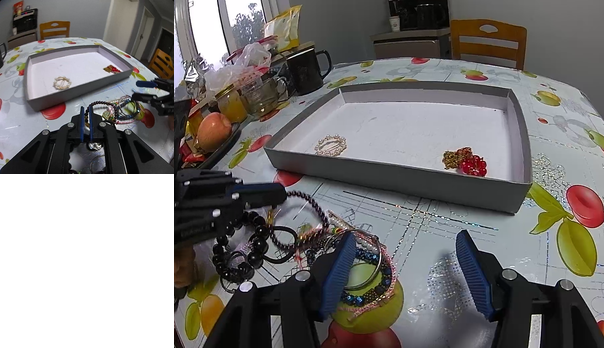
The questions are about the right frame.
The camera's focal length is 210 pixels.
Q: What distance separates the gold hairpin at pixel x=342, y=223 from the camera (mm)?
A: Around 170 mm.
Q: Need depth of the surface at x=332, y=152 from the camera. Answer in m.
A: Around 0.244 m.
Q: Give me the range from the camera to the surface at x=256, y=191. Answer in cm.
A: Around 15.3 cm.
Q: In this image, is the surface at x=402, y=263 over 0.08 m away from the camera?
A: Yes.
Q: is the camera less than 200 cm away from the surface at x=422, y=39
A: Yes.
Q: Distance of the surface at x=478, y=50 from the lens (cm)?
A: Around 89.2 cm.
